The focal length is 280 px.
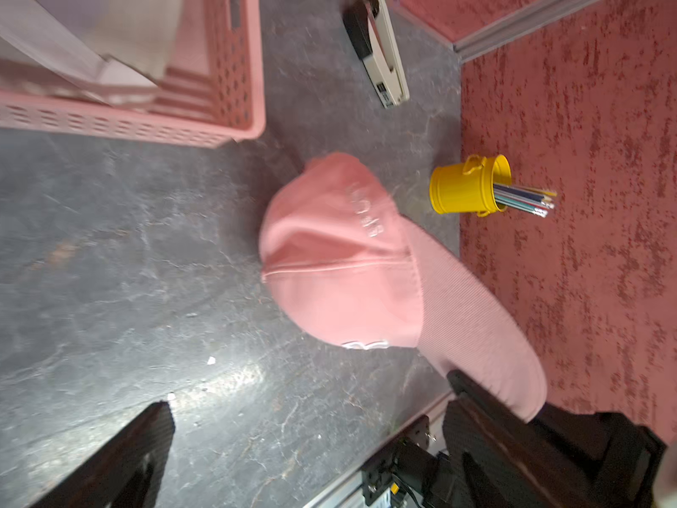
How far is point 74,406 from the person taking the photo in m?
0.222

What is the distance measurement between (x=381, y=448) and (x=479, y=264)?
0.453 meters

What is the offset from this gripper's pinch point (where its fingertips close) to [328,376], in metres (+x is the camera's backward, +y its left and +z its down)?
(-0.336, 0.006, 0.122)

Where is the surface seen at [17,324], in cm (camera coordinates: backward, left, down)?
(-19.5, 24.9, 5.1)

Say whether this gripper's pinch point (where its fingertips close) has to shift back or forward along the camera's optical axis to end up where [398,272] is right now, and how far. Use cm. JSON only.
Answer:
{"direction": "forward", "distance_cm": 11.1}

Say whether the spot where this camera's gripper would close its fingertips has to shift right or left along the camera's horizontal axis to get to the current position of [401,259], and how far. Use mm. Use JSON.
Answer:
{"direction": "right", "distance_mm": 52}

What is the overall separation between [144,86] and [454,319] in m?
0.281

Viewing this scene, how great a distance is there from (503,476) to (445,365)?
0.149 m

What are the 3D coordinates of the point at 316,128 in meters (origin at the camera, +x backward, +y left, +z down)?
(-0.394, 0.032, -0.163)

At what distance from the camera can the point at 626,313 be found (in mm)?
569

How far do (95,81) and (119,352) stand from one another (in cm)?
21.0

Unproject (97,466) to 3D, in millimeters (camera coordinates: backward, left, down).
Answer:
(-62, 57, 47)

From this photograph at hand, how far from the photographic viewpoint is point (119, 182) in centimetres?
23.8

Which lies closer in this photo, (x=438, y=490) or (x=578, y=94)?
(x=438, y=490)

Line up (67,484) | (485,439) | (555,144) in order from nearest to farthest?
(67,484) → (485,439) → (555,144)

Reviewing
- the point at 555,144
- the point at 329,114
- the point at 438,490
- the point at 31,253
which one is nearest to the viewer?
the point at 31,253

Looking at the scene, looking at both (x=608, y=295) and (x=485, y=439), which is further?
(x=608, y=295)

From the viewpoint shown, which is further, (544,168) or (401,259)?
(544,168)

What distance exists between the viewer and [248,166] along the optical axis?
1.066 ft

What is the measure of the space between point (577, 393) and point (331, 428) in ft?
1.722

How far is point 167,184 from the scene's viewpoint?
266mm

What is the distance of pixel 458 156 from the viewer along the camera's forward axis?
687mm

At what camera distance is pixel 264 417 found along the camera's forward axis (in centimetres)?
35.6

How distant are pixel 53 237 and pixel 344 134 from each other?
14.25 inches

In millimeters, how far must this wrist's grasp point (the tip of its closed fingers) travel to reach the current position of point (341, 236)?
136

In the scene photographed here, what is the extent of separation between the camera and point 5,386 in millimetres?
193

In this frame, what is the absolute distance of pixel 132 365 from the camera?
0.251m
